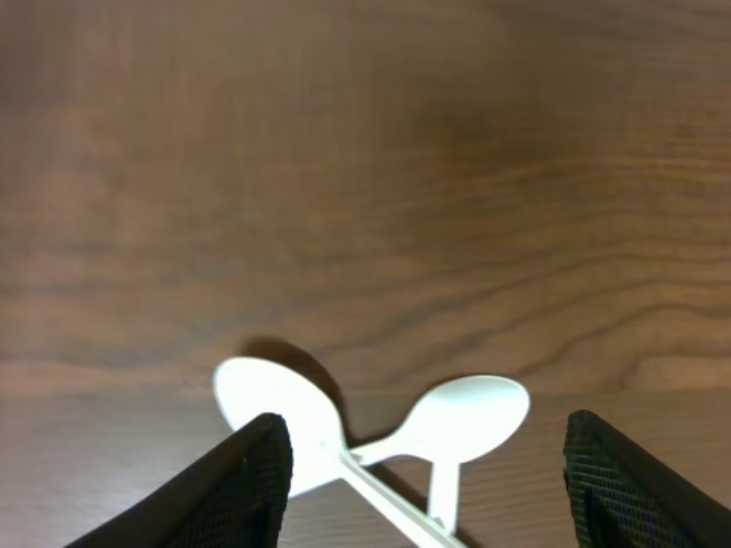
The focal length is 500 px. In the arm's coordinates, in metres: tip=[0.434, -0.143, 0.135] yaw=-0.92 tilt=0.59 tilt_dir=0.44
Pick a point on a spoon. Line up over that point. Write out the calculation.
Spoon: at (252, 379)
Going straight down, the gripper lands at: (376, 388)
Error right in the picture ~ -0.058 m
Error up in the picture ~ 0.004 m
Picture right, in the arm's axes = (cos(yaw), sin(yaw)) = (cos(-0.92), sin(-0.92)) = (0.606, -0.796)
Picture up, in the arm's axes = (-sin(yaw), cos(yaw)) = (0.796, 0.606)
Move = error right * picture right + error up * picture up = -0.058 * (0.606, -0.796) + 0.004 * (0.796, 0.606) = (-0.032, 0.049) m
Target = tip + move = (0.434, -0.143) + (-0.032, 0.049) = (0.402, -0.094) m
Length of the move = sqrt((-0.032)**2 + 0.049**2) = 0.059 m
Already lined up (within 0.02 m)? 0.059 >= 0.02, so no
